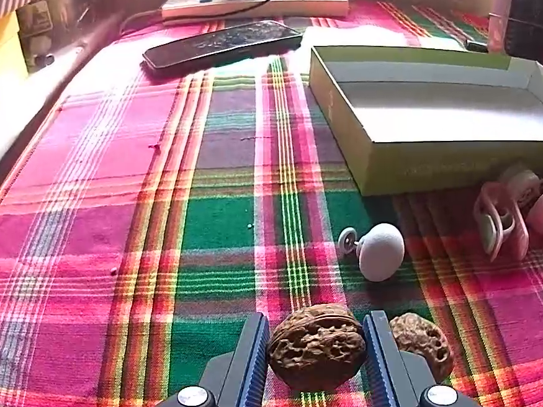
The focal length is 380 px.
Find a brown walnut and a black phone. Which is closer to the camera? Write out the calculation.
Brown walnut: at (315, 348), depth ≈ 10.1 cm
Black phone: at (264, 38), depth ≈ 35.5 cm
Comparison: 10.1 < 35.5
Answer: brown walnut
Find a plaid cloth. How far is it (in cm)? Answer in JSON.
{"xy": [157, 214], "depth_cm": 19.5}
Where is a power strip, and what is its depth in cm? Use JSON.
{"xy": [312, 2], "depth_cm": 44.8}
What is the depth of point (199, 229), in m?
0.189
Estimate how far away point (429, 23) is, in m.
0.492
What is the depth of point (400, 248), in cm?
16.4
